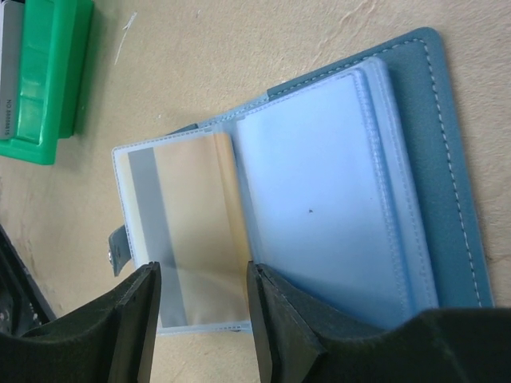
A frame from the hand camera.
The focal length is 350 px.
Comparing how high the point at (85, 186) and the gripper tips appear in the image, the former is higher.
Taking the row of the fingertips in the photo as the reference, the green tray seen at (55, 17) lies above it.
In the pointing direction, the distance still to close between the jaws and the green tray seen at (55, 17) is 13.1 cm.
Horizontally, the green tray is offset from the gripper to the left.
